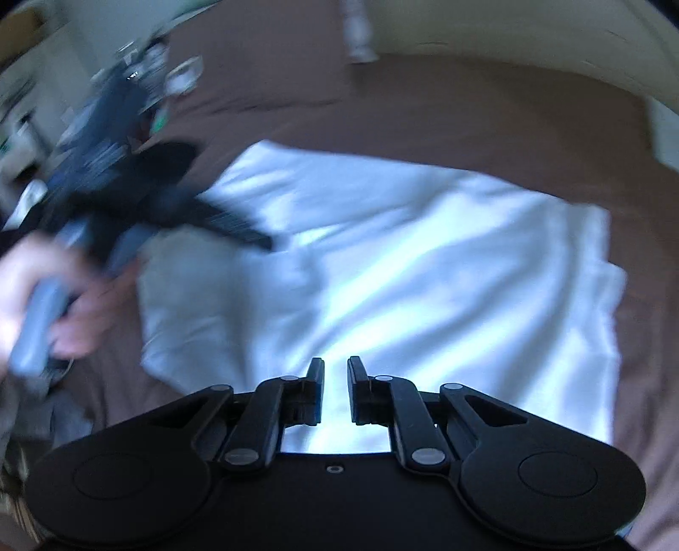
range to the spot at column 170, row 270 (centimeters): 27.3
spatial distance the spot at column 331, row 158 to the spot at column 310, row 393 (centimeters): 26.8
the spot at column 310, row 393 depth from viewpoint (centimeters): 9.5
